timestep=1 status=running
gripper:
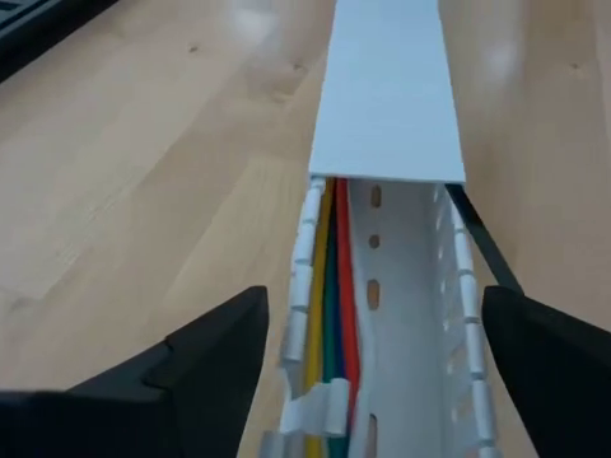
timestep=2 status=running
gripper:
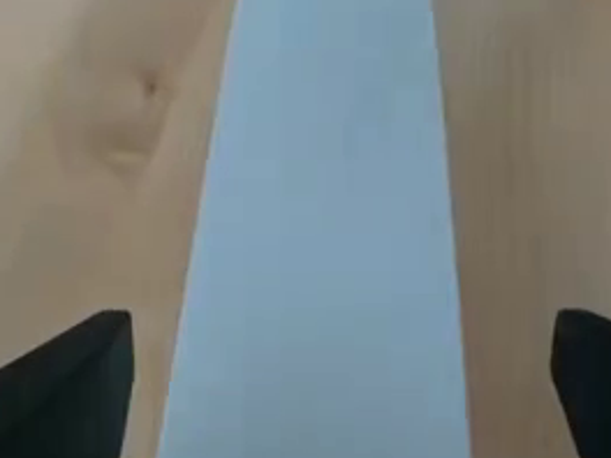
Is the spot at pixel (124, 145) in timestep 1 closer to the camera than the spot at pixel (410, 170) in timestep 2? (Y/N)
N.
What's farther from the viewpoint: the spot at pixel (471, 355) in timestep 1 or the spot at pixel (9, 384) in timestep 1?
The spot at pixel (9, 384) in timestep 1.
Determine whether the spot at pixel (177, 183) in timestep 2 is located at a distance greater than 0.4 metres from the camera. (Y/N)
N.
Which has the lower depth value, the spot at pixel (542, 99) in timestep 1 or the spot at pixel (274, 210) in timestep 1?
The spot at pixel (274, 210) in timestep 1.
